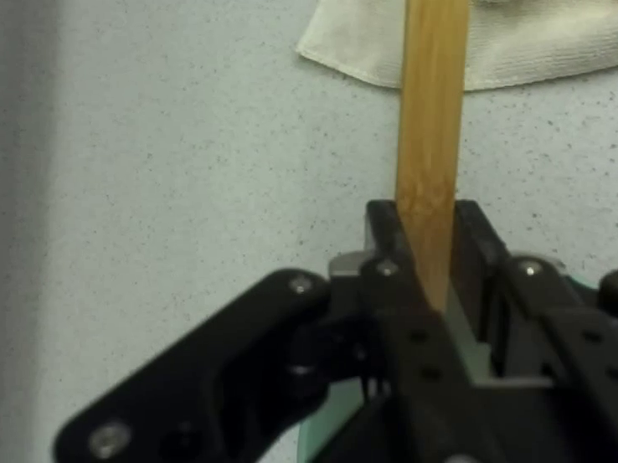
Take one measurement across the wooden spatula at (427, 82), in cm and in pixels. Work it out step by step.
Physical span ≈ 1.5 cm
Edge pixels: (401, 81), (462, 85)
Span in the image = sqrt((462 - 401)^2 + (85 - 81)^2) = 61 px
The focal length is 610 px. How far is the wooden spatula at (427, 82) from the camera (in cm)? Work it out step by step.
Depth = focal length * physical span / span in the image = 610 * 1.5 / 61 = 15.0 cm
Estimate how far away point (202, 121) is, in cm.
39.9
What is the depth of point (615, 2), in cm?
27.0
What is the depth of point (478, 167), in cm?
30.3
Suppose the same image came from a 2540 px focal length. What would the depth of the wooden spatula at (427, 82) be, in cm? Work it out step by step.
Depth = focal length * physical span / span in the image = 2540 * 1.5 / 61 = 62.5 cm
